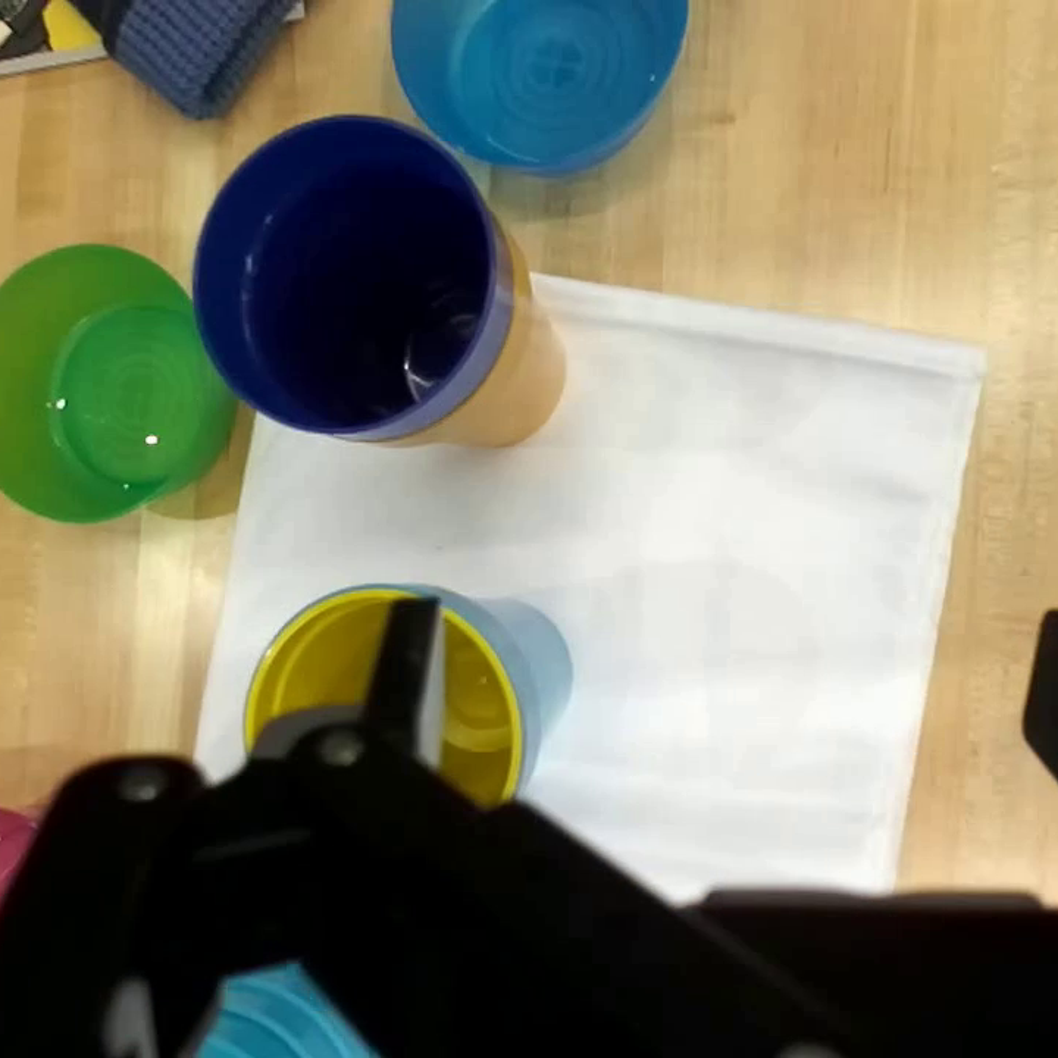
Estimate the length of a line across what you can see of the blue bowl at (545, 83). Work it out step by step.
True span ≈ 11.0 cm
Edge pixels: (401, 88), (664, 88)
Apparent span = 664 - 401 = 263 px
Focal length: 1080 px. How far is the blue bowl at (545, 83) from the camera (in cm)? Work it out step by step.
Distance from the camera = focal length * true span / apparent span = 1080 * 11.0 / 263 = 45.2 cm
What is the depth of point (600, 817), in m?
0.462
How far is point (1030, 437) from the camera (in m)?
0.431
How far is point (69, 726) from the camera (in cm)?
51.3
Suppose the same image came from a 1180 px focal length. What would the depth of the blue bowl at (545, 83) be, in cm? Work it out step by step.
Distance from the camera = focal length * true span / apparent span = 1180 * 11.0 / 263 = 49.4 cm
